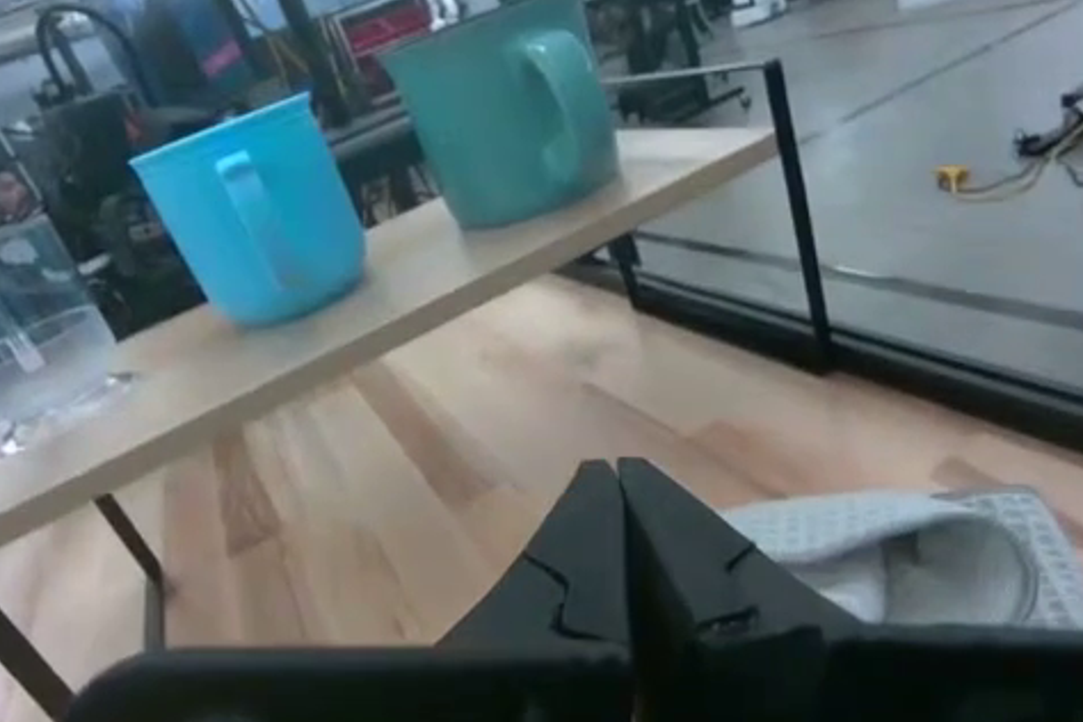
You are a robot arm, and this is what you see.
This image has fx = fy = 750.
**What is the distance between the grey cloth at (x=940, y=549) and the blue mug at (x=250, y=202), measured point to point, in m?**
0.299 m

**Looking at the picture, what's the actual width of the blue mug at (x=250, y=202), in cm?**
8.1 cm

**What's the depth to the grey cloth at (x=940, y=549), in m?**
0.261 m

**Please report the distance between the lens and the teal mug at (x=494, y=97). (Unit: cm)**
34.2 cm

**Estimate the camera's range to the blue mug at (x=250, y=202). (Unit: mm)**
311 mm

